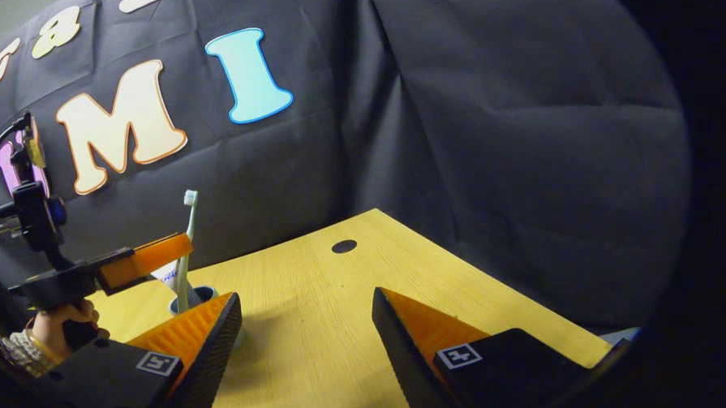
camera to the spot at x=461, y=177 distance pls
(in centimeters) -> 76
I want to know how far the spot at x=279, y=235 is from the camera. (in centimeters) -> 68
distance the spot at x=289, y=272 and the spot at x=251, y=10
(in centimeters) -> 82
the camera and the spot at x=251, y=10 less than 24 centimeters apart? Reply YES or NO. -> NO
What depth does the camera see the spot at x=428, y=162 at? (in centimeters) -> 79
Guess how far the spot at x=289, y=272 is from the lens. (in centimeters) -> 48
